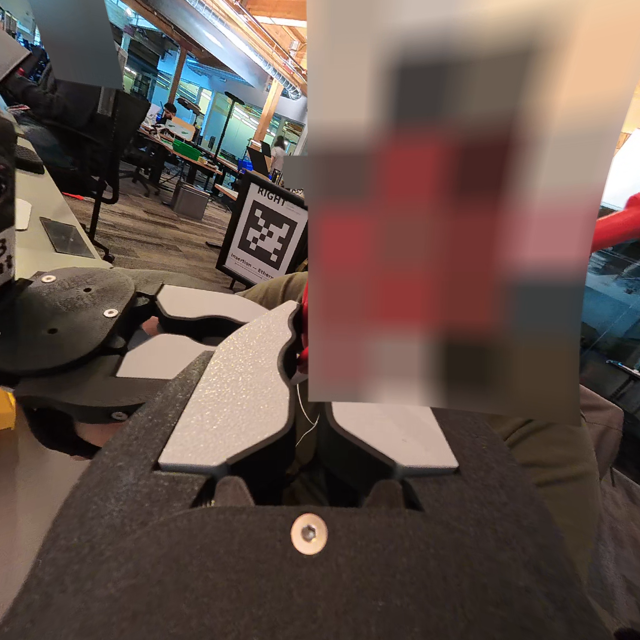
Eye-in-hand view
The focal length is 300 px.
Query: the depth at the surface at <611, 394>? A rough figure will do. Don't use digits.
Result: Three hundred fifty-five centimetres.
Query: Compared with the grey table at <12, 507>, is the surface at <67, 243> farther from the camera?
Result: Yes.
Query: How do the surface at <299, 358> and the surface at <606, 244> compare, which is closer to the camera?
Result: The surface at <606, 244>.
